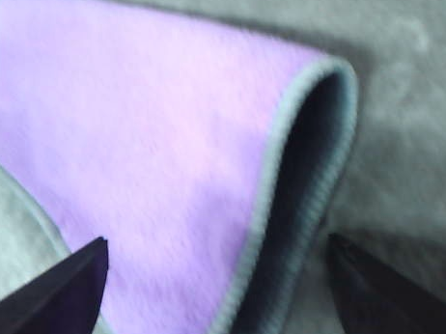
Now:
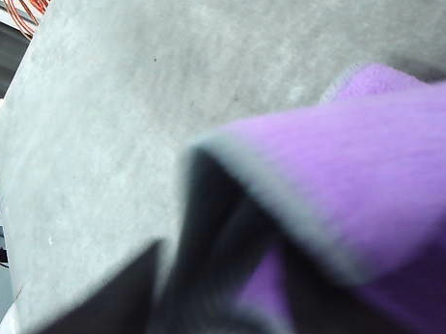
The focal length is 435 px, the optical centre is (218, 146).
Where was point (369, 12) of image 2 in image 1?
out of view
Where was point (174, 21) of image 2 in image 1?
out of view
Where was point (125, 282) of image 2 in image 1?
on the gripper
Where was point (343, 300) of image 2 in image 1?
on the gripper
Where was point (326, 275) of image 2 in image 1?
on the gripper
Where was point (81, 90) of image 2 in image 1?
out of view
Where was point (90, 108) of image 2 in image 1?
out of view
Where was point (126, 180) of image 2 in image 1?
out of view
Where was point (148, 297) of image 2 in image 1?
on the gripper
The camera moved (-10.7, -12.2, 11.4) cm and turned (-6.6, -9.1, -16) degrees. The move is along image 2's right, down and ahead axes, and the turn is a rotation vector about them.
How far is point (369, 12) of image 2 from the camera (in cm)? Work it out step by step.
Match in image 1: out of view, so can't triangulate
Depth by eye ≈ 19.6 cm
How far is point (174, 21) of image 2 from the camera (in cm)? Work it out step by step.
Match in image 1: out of view, so can't triangulate
Depth by eye ≈ 32.4 cm
